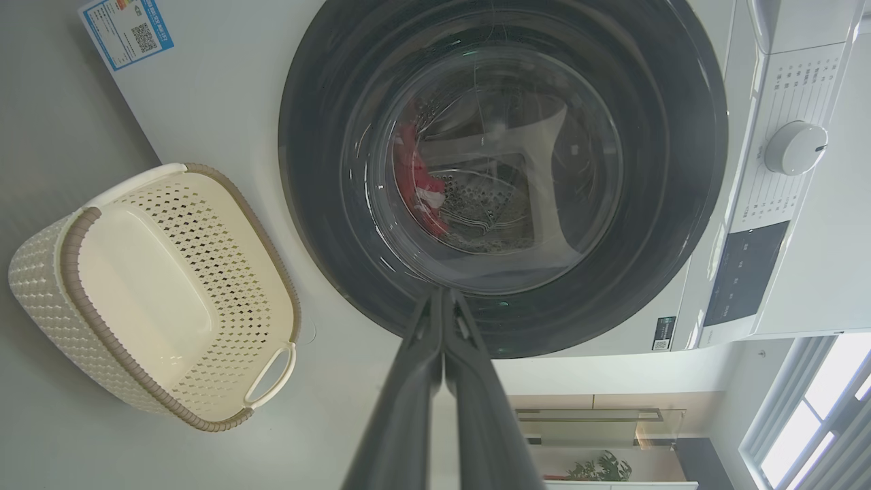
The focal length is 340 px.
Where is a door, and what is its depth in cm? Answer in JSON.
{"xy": [680, 137], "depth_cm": 28.7}
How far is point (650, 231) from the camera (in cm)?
34.1
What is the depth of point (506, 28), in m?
0.303
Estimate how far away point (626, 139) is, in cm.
32.1
